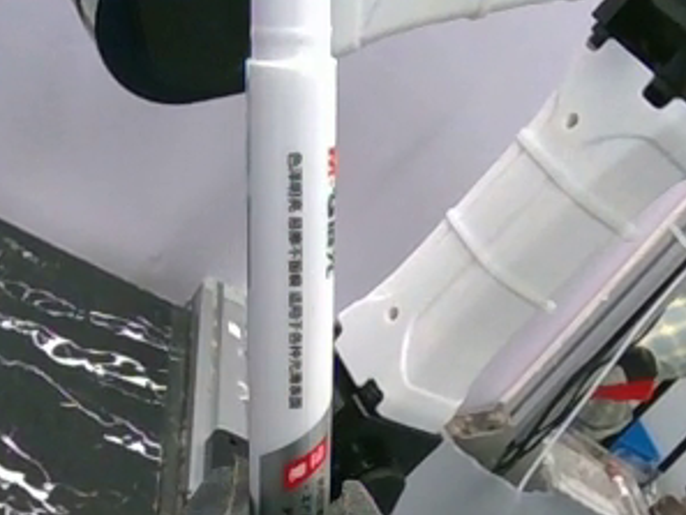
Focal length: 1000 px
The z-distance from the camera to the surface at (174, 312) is 73.9 centimeters.
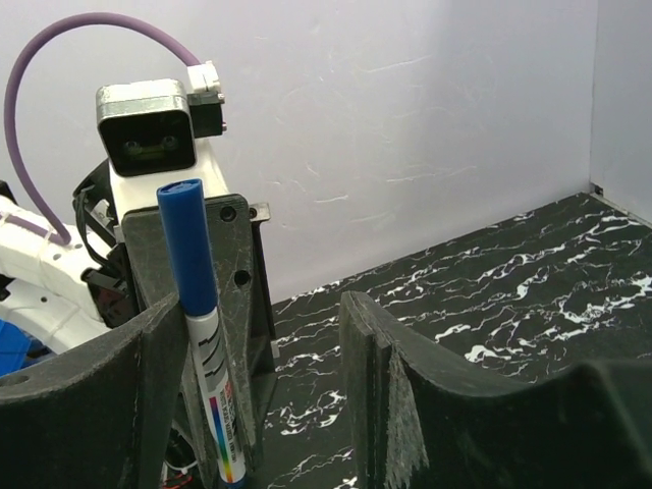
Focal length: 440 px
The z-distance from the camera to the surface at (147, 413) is 9.9 centimeters.
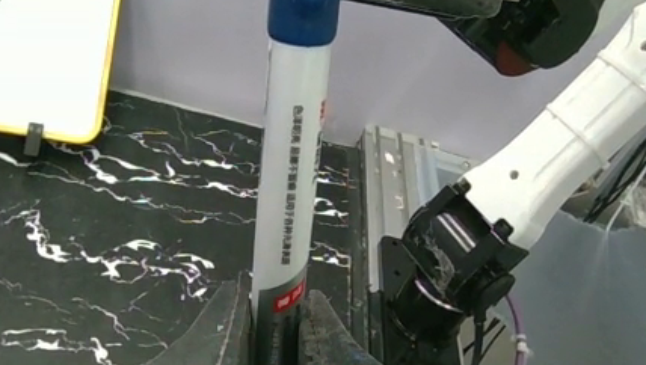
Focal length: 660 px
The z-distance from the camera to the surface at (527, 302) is 66.8 centimeters.
